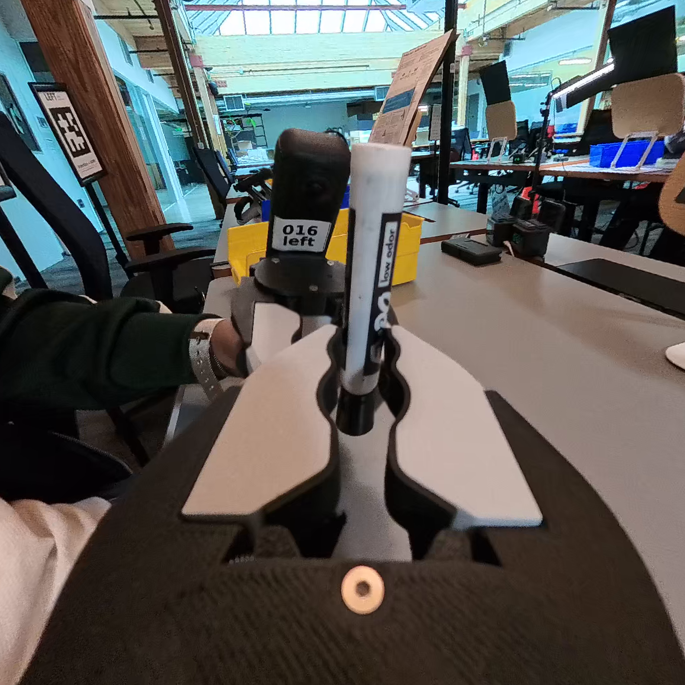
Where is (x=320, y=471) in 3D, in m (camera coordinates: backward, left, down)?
(-0.072, 0.004, 0.027)

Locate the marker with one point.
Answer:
(372, 248)

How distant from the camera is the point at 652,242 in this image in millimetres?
2617

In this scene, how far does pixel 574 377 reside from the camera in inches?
12.83

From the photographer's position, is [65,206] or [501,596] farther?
[65,206]

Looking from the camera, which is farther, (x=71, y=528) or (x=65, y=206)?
(x=65, y=206)

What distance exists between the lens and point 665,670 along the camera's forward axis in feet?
0.14

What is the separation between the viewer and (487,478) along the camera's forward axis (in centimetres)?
6.9

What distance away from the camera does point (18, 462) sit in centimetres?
33.3

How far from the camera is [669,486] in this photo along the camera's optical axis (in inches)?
8.54

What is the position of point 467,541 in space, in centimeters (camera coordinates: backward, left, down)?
(-5.8, -2.2, 3.5)

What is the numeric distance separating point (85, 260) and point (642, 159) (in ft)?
7.38

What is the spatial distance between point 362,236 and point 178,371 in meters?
0.26

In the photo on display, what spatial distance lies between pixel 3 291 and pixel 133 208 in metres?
1.61

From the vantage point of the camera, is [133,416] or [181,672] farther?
[133,416]

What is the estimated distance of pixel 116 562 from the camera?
5.9 cm

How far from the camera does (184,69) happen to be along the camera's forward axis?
16.702ft

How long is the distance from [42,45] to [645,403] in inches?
83.07
